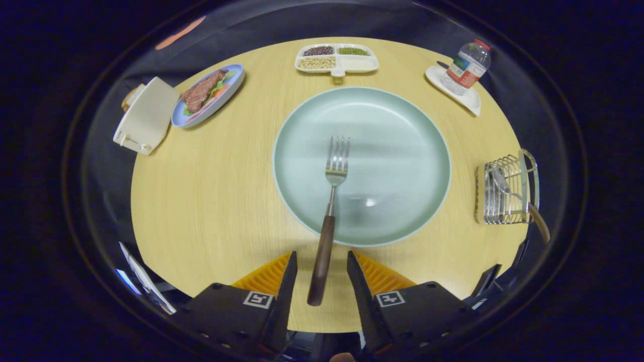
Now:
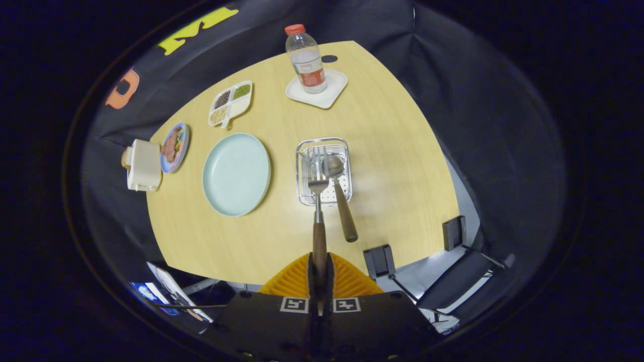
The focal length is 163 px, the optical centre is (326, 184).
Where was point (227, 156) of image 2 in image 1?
[345, 117]
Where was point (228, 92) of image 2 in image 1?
[328, 47]
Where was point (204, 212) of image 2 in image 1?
[248, 219]
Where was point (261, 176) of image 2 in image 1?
[424, 171]
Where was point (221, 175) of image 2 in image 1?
[327, 147]
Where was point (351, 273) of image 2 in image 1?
on the gripper
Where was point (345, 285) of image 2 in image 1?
on the gripper
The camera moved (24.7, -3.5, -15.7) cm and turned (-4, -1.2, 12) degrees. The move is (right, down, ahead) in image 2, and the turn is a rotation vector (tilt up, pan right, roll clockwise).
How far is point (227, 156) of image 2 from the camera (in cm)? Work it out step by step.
Same point in image 1: (345, 117)
Lens distortion: too large to triangulate
Depth by eye: about 33.7 cm
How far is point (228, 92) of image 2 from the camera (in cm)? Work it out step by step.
Same point in image 1: (328, 47)
Lens distortion: too large to triangulate
Depth by eye: about 36.7 cm
